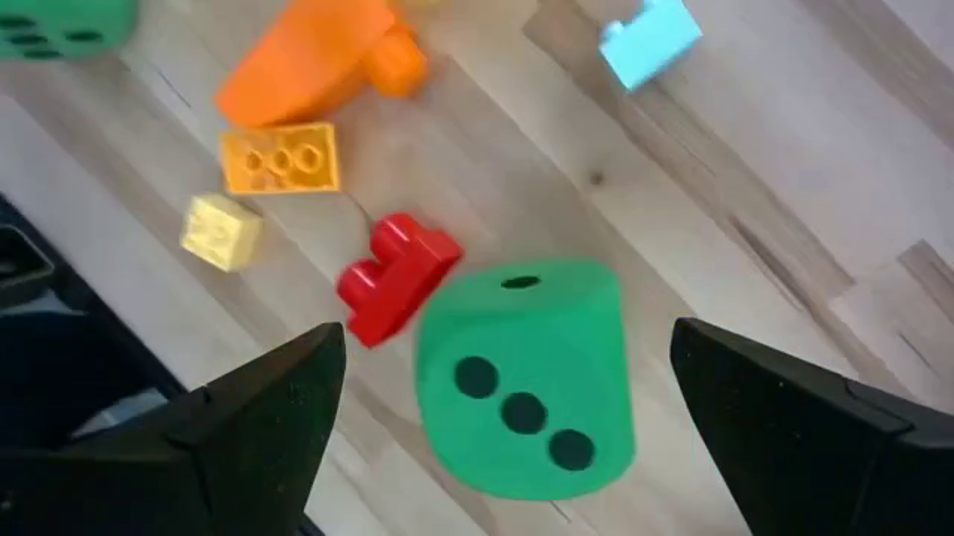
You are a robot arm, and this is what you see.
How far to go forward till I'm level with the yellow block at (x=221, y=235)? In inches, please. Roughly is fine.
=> About 6 in
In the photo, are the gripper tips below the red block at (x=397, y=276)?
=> Yes
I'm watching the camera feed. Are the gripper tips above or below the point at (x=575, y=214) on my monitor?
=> Below
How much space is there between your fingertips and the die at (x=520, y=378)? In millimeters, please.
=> About 69 mm
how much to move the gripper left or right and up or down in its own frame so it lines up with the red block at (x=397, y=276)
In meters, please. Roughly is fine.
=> 0.05 m to the left; 0.03 m down
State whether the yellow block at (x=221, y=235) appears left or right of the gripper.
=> Left
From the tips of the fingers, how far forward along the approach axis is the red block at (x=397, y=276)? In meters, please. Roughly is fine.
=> About 0.12 m
